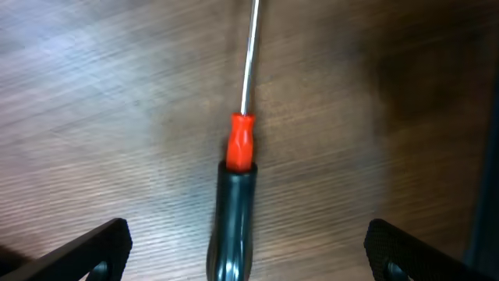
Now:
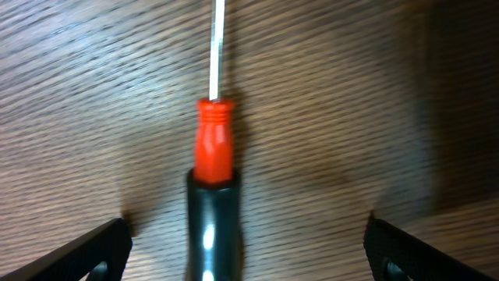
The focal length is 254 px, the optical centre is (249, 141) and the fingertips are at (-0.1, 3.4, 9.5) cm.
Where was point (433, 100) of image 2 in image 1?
[383, 116]
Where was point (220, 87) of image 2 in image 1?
[246, 104]
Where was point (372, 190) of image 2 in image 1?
[346, 178]
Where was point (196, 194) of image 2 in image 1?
[226, 178]
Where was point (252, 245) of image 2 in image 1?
[259, 221]
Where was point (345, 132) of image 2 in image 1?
[326, 137]
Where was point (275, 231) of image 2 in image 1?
[276, 210]
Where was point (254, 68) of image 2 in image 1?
[267, 93]
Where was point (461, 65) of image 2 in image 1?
[399, 95]
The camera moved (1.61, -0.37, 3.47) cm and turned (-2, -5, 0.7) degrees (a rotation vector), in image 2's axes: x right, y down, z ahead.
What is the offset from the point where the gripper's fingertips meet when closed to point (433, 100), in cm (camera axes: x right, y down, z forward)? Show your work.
Match in image 1: (383, 116)
Lens distortion: small, but the point shifts too little to triangulate reliably
Depth ≈ 8.0 cm
Right of the camera = (x - centre x) × depth / focal length = (433 - 249) × 8.0 / 254 = 5.8 cm
Down from the camera = (y - centre y) × depth / focal length = (100 - 141) × 8.0 / 254 = -1.3 cm
Offset = (right, down, depth) - fingertips = (5.8, -1.3, 8.0) - (-0.1, 3.4, 9.5) = (5.9, -4.7, -1.5) cm
Between the fingers? no
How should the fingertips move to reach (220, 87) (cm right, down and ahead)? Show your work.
Match in image 1: (246, 104)
Lens distortion: small
With the camera's turn undone = (246, 104) rotated by (2, 5, -0.7) degrees = (268, 95)
Parallax in x = 268 - 220 = 48 px
Pixels from centre = 268 - 249 = 19 px
Depth = (focal length × move right - pixels from centre × move ahead) / parallax = (254 × 1.61 - 19 × 3.47) / 48 = (408.94 - 65.93) / 48 = 343.01 / 48 = 7.1 cm
Right of the camera = (x - centre x) × depth / focal length = (220 - 249) × 7.1 / 254 = -0.8 cm
Down from the camera = (y - centre y) × depth / focal length = (87 - 141) × 7.1 / 254 = -1.5 cm
Offset = (right, down, depth) - fingertips = (-0.8, -1.5, 7.1) - (-0.1, 3.4, 9.5) = (-0.7, -4.9, -2.4) cm
Between the fingers? no
